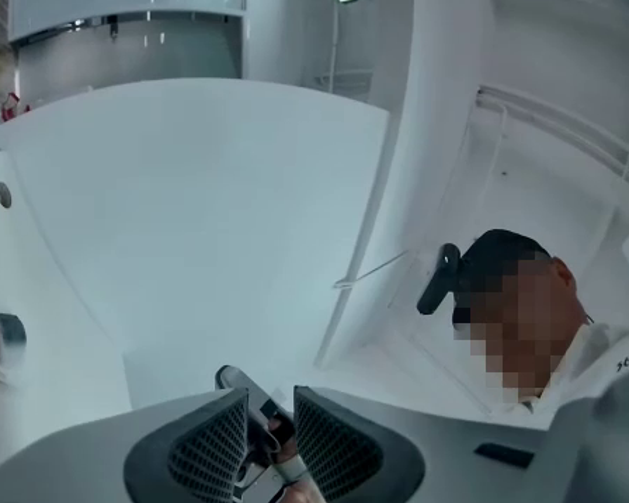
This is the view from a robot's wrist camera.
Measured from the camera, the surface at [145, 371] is 0.734 m away.
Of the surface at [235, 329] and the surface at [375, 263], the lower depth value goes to the surface at [235, 329].
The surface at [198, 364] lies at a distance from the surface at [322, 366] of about 1.643 m.
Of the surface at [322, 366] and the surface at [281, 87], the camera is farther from the surface at [322, 366].
